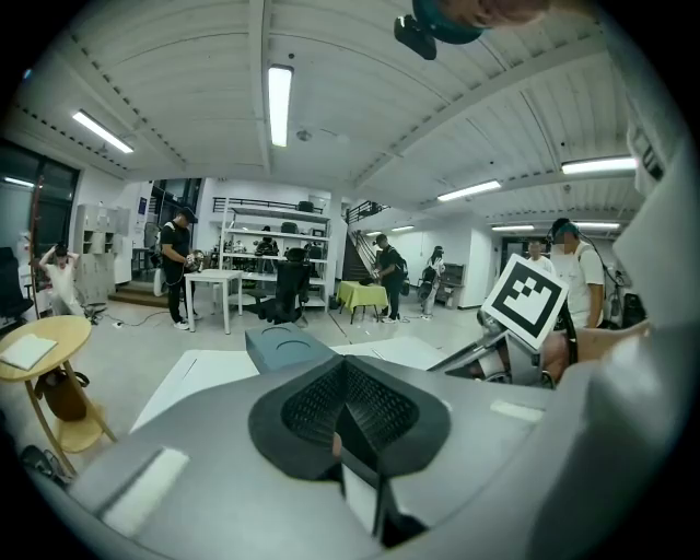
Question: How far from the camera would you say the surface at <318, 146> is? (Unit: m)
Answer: 2.22

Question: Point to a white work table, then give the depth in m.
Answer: <213, 276>, 1.72 m

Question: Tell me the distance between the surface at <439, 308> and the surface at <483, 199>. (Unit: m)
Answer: 2.96

